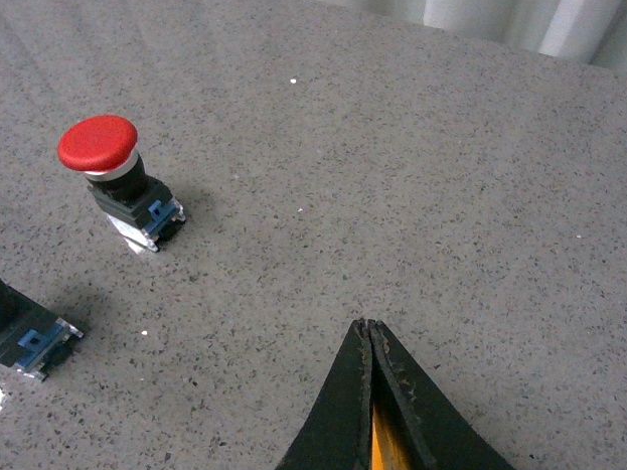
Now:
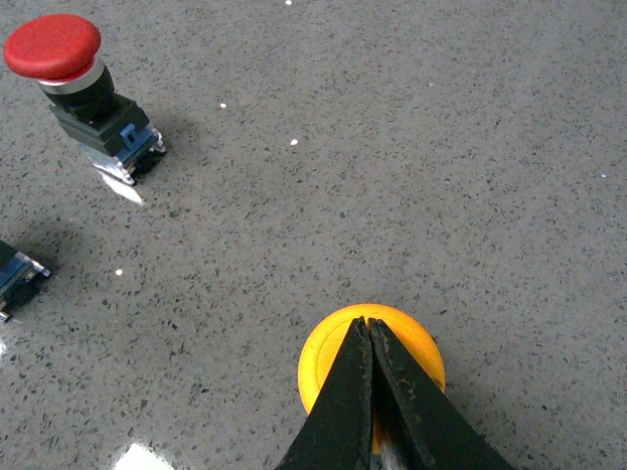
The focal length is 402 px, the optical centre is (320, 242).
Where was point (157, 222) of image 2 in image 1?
[178, 286]
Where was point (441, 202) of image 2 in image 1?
[433, 264]
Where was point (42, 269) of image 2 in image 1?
[76, 331]
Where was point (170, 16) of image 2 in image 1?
[188, 95]
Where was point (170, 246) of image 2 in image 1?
[190, 308]
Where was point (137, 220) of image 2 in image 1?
[160, 284]
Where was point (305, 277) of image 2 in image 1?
[312, 335]
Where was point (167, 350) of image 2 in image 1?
[188, 406]
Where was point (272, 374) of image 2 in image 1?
[283, 427]
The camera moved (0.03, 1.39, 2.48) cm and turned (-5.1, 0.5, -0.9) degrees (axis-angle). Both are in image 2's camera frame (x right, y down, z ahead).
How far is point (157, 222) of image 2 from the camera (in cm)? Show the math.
Match in image 1: (178, 286)
Lens distortion: small
Corrected for the turn = (178, 286) rotated by (5.1, -0.5, 0.9) degrees = (174, 248)
Parallax in y = 248 - 222 = 26 px
Pixels from centre = 248 - 242 = 6 px
Depth = (focal length · move down - pixels from centre · move ahead) / parallax = (402 · 1.39 - 6 · 2.48) / 26 = (558.78 - 14.88) / 26 = 543.9 / 26 = 20.9 cm
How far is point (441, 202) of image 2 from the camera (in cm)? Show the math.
Match in image 1: (433, 264)
Lens distortion: small
Corrected for the turn = (433, 264) rotated by (5.1, -0.5, 0.9) degrees = (429, 230)
Parallax in y = 230 - 202 = 28 px
Pixels from centre = 230 - 242 = -12 px
Depth = (focal length · move down - pixels from centre · move ahead) / parallax = (402 · 1.39 - (-12) · 2.48) / 28 = (558.78 - (-29.76)) / 28 = 588.54 / 28 = 21.0 cm
